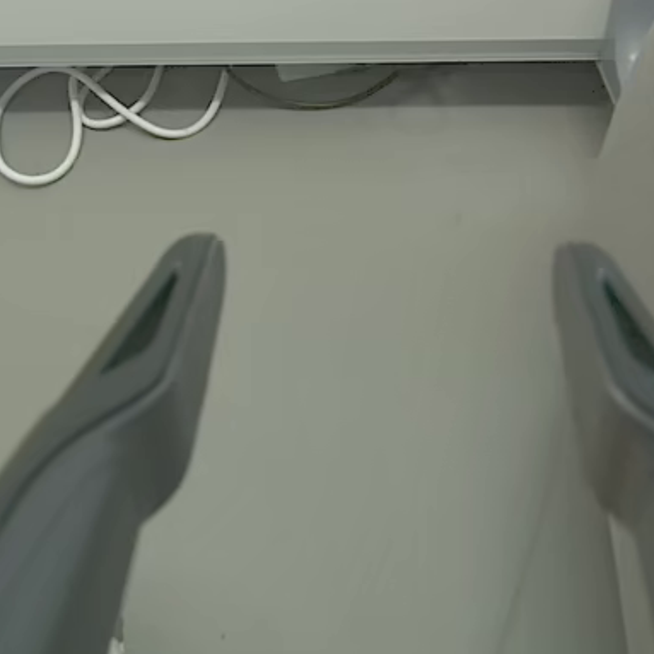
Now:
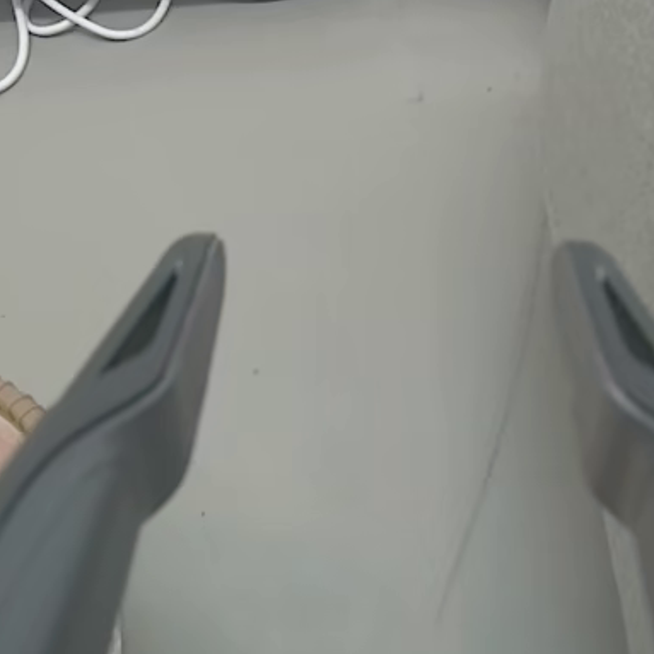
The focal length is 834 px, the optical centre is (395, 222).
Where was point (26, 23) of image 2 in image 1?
[80, 115]
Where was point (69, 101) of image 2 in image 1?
[116, 196]
